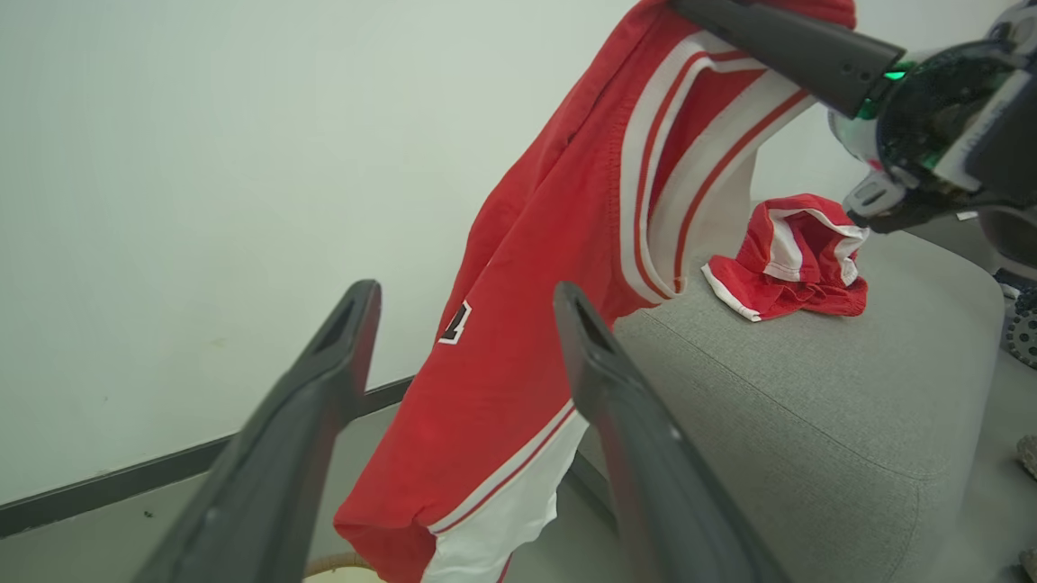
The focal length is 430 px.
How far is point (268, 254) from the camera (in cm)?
49.3
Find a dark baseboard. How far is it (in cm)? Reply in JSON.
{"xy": [62, 505], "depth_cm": 47.5}
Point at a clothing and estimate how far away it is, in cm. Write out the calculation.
Position in the image: (790, 273)
Endpoints: (782, 198), (789, 313)
Size in the image = sqrt((789 - 782)**2 + (313 - 198)**2) = 115 px
Real size ~ 13.5 cm
Distance from the camera = focal length * real size / size in the image = 430 * 13.5 / 115 = 50.5 cm
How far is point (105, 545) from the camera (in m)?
0.46
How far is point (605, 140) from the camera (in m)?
0.19
